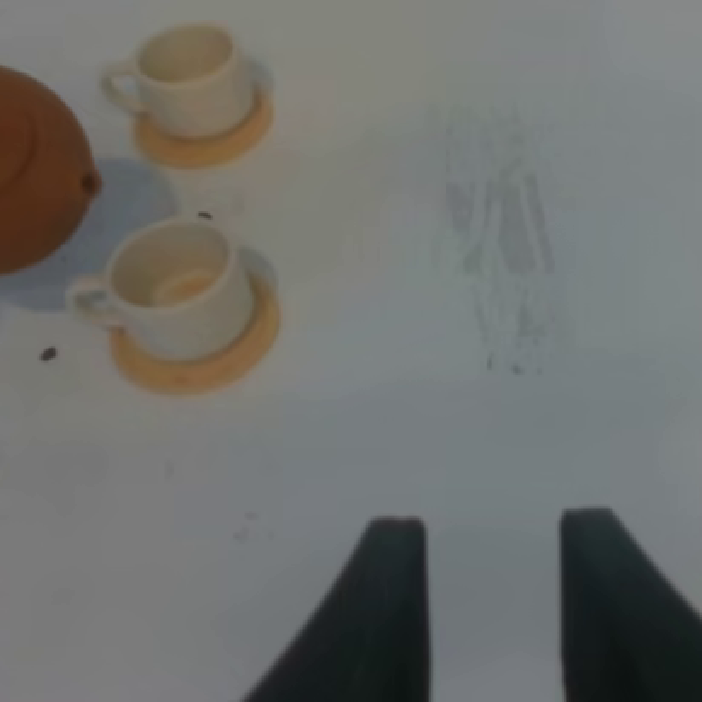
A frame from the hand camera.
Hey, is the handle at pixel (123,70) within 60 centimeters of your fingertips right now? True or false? true
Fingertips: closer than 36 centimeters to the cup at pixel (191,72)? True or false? false
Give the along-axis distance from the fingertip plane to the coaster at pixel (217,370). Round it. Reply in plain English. Something like 28 centimeters.
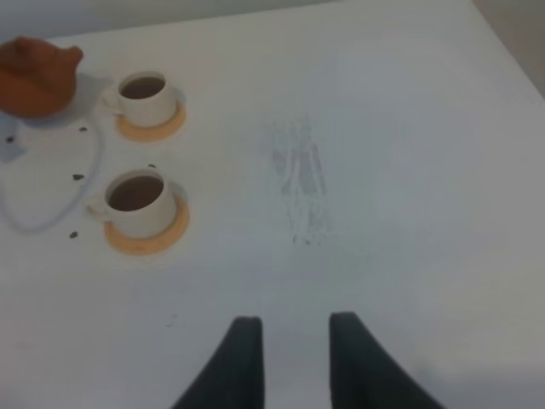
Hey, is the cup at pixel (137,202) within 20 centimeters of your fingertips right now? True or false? false
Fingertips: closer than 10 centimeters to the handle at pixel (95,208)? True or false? false
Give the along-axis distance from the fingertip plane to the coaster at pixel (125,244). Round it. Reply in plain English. Something like 28 centimeters.
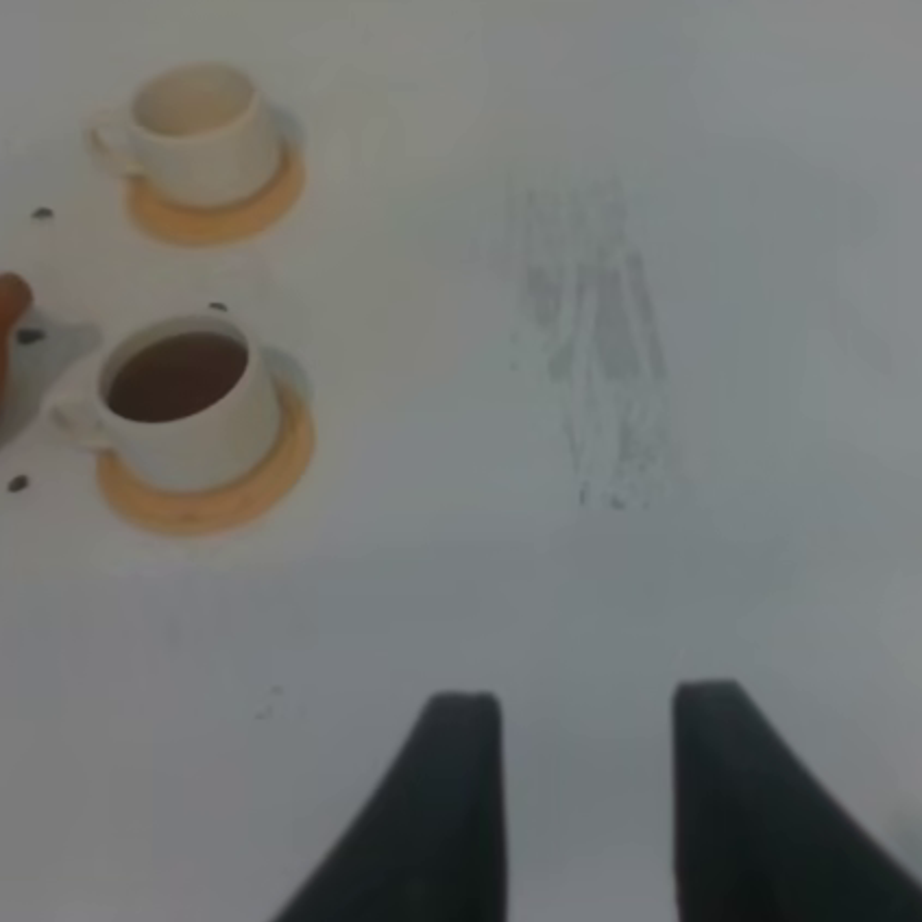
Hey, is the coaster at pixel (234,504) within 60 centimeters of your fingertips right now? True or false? true
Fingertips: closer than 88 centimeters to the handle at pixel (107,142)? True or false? true
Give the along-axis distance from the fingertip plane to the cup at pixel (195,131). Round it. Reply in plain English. Something like 43 centimeters.
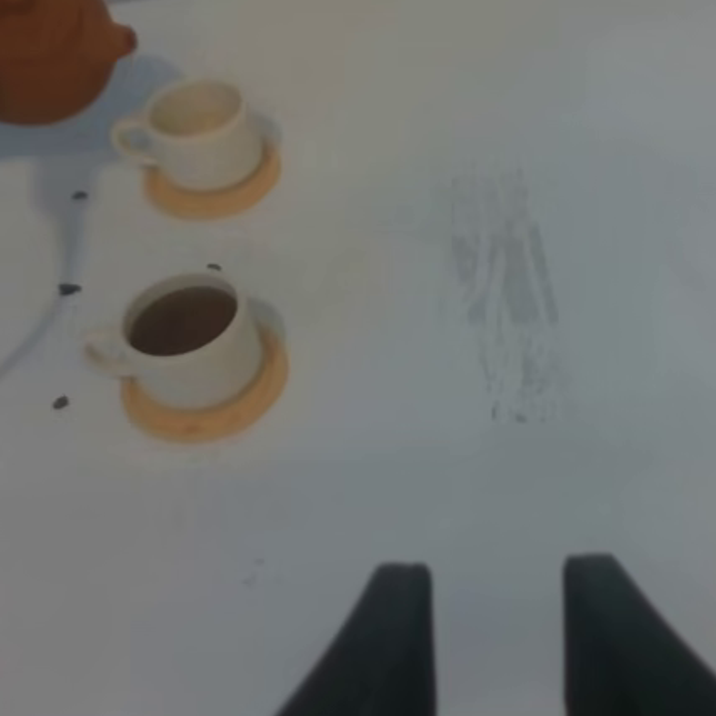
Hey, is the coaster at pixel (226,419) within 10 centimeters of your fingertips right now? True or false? false
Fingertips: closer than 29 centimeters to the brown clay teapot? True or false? false
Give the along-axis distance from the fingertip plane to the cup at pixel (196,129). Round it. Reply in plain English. Something like 43 centimeters.
